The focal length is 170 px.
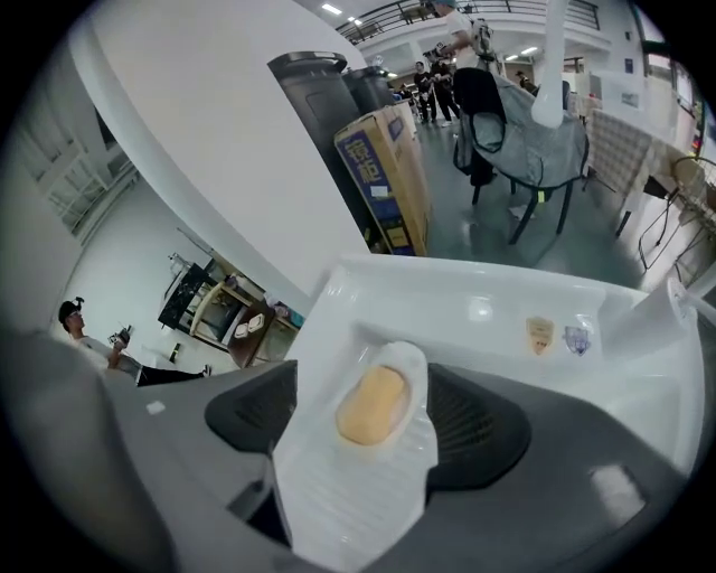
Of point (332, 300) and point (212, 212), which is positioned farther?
point (332, 300)

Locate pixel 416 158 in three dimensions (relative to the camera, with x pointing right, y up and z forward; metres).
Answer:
(0.316, 0.705, 0.813)

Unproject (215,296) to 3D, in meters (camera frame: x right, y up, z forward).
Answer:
(-0.939, -0.090, 0.890)

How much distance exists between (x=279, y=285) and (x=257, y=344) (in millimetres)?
715

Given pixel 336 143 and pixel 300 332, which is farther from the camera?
pixel 336 143

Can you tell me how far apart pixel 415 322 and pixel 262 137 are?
0.364 metres

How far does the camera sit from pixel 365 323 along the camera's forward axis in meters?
0.251

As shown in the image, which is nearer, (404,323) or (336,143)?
(404,323)

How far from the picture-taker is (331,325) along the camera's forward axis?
25.8cm

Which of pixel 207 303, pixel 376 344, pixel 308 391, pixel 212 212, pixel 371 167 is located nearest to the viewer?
pixel 212 212

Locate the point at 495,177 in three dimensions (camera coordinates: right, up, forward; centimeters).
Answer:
(68.4, 53.6, 64.8)

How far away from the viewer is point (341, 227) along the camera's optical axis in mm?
388

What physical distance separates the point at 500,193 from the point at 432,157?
1.133 m

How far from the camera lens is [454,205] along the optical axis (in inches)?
40.46

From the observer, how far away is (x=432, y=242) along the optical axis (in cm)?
91.8

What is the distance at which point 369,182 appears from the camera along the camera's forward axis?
558 millimetres

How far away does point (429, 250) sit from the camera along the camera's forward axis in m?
0.897

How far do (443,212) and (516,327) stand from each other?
1.084m

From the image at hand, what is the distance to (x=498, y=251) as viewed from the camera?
0.729m

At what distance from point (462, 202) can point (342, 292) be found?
47.01 inches

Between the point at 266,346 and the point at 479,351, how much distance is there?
65.05 inches

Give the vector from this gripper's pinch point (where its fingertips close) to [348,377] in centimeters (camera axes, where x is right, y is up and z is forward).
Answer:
(-1.4, -10.3, 14.7)

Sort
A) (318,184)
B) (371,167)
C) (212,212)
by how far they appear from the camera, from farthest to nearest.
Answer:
(371,167), (318,184), (212,212)

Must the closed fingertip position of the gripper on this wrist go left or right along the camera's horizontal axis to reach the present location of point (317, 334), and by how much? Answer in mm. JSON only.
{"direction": "left", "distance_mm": 61}

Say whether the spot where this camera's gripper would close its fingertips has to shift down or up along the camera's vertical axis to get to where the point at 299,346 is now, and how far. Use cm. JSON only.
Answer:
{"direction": "down", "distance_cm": 4.4}

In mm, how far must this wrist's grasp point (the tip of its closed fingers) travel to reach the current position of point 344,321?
155

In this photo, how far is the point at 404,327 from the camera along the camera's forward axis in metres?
0.223
